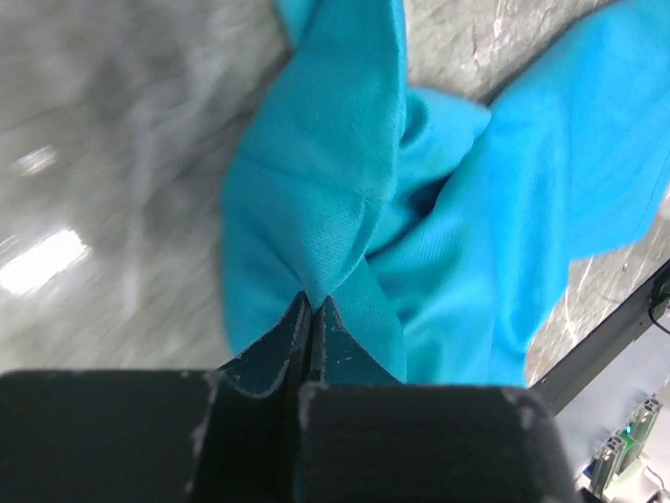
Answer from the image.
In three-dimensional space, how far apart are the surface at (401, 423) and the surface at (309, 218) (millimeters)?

Roughly 111 mm.

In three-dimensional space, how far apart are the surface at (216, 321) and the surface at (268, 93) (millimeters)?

Roughly 102 mm.

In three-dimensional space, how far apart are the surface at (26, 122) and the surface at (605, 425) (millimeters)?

Roughly 907 mm.

